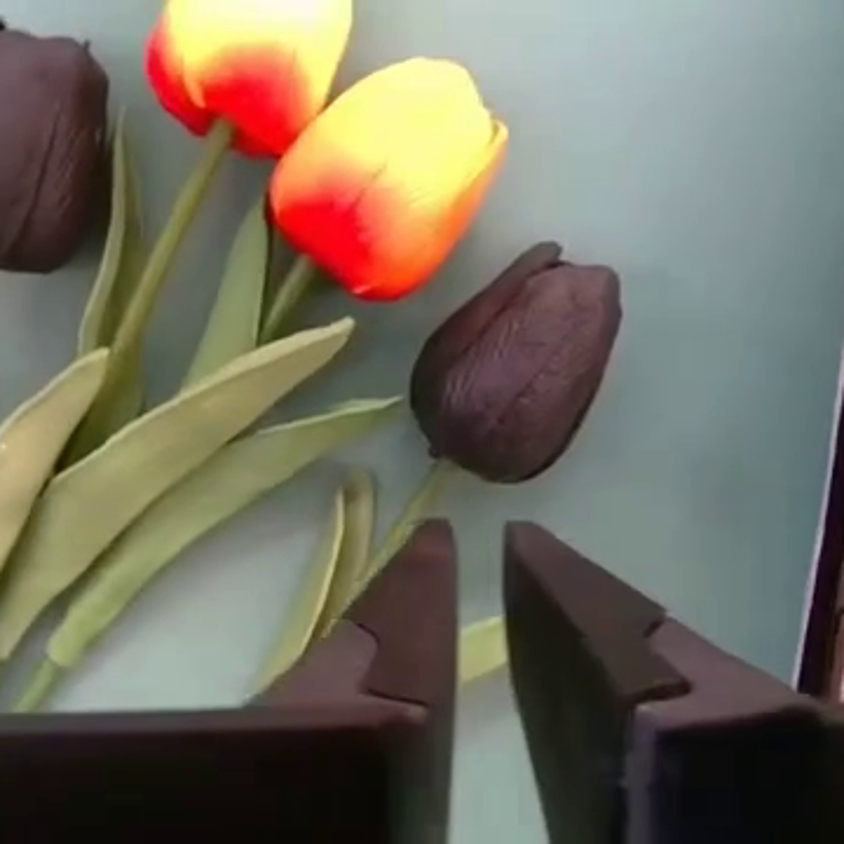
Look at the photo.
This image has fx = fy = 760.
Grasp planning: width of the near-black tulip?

1.3 inches.

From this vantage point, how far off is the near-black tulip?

5.7 inches.

